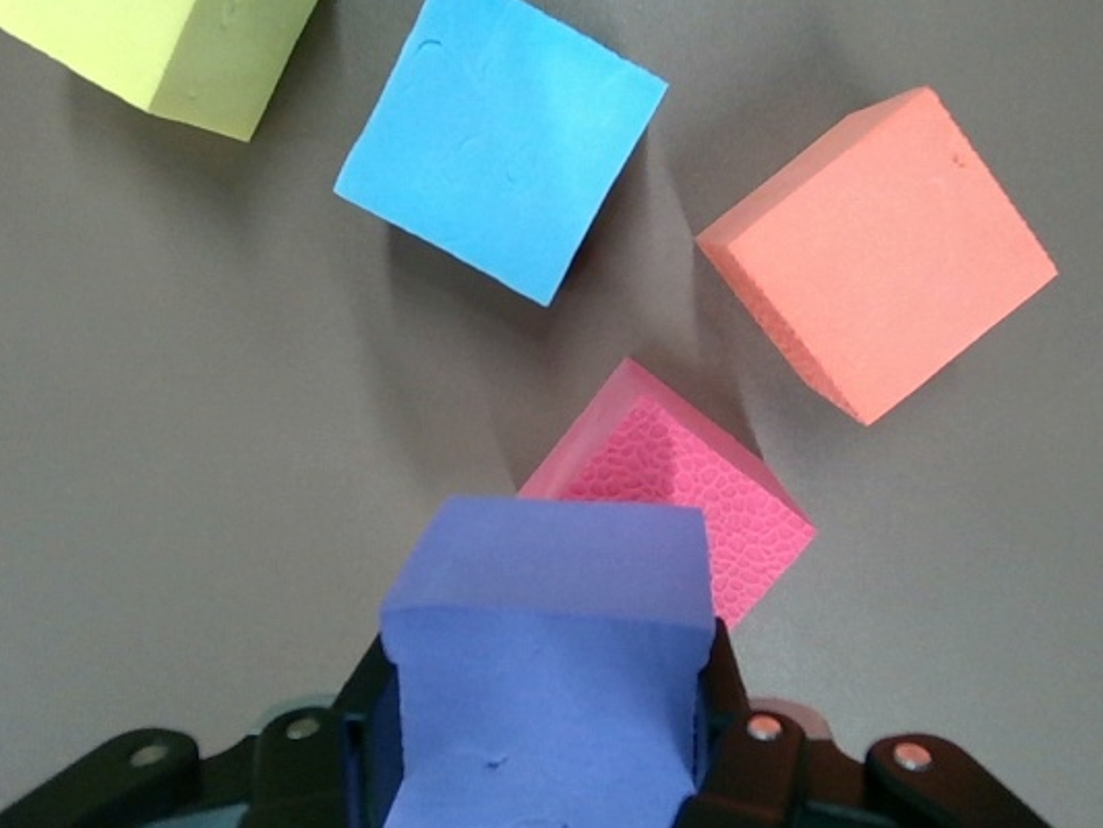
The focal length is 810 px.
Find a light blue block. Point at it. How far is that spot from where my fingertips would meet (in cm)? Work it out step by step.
Where the fingertips would meet: at (554, 686), depth: about 16.4 cm
Light blue block: at (499, 137), depth: about 19.1 cm
Forward = object depth - fingertip depth = 19.1 - 16.4 = 2.7 cm
Right of the fingertips: about -1.5 cm
Down from the fingertips: about -12.1 cm
Distance = sqrt(forward^2 + right^2 + down^2) = sqrt(2.7^2 + (-1.5)^2 + (-12.1)^2) = 12.5 cm
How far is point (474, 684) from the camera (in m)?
0.14
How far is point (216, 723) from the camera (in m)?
0.28
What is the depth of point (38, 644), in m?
0.27
